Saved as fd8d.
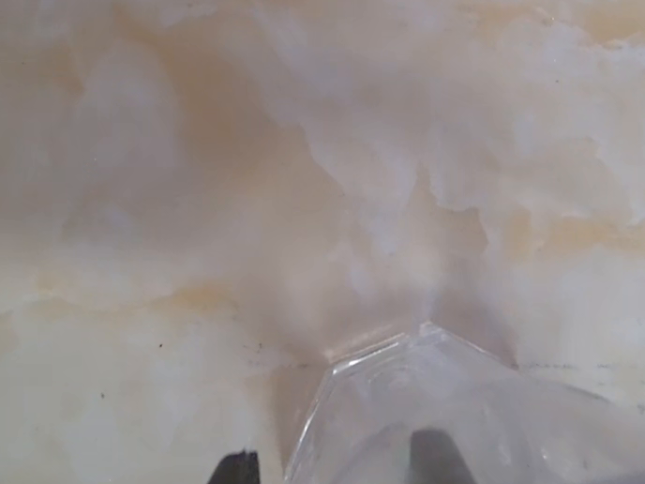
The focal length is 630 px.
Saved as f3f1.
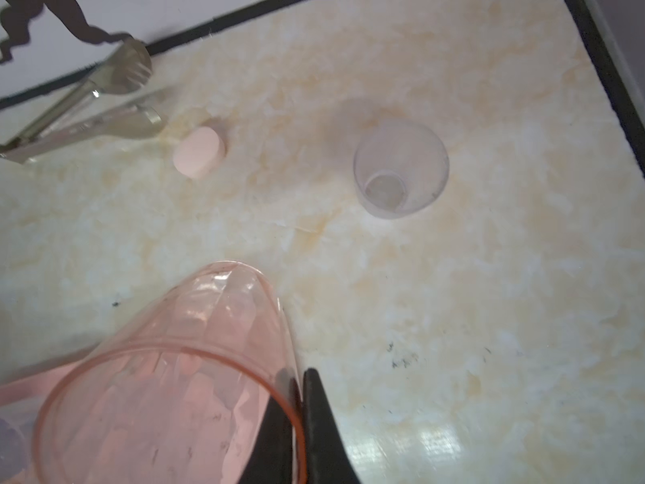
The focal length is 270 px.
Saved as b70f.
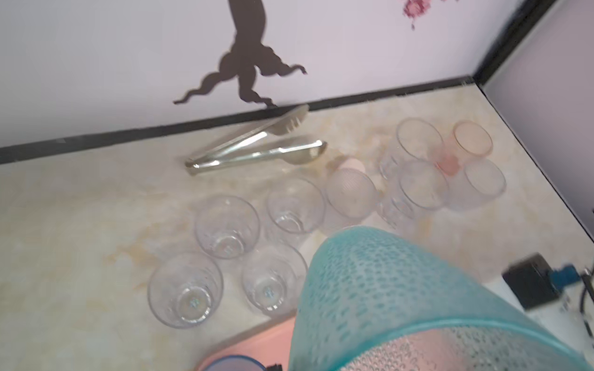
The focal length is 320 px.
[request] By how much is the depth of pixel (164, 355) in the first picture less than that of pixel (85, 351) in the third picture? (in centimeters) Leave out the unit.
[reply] 22.2
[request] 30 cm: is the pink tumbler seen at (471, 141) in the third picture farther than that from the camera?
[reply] Yes.
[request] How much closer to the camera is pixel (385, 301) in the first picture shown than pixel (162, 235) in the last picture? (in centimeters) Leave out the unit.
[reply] 30.8
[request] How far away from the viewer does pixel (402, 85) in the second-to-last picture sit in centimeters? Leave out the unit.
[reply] 30.9
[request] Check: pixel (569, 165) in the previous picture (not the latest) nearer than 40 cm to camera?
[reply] Yes.
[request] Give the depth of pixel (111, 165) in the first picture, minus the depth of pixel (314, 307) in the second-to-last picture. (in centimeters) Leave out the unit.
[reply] -14.7
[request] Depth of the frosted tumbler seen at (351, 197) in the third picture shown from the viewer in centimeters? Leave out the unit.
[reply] 45.2
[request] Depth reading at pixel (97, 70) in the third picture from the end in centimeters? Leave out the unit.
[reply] 14.1
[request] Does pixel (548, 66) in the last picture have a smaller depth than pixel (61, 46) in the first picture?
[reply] No.
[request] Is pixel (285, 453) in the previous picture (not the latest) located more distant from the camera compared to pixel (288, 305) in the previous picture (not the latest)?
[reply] No.
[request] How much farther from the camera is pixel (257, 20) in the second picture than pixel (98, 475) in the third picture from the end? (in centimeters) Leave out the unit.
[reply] 17.6
